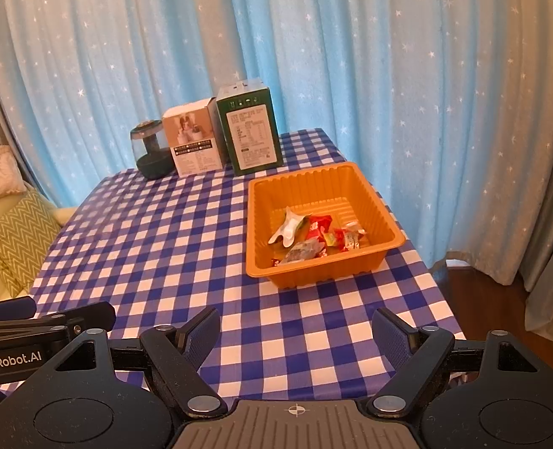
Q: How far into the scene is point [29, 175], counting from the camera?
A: 134.9 centimeters
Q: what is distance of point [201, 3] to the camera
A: 76.4 centimeters
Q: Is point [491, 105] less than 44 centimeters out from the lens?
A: no
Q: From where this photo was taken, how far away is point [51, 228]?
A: 127.4 centimeters
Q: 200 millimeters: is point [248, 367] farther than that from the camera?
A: yes
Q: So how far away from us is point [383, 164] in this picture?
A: 107.4 centimeters
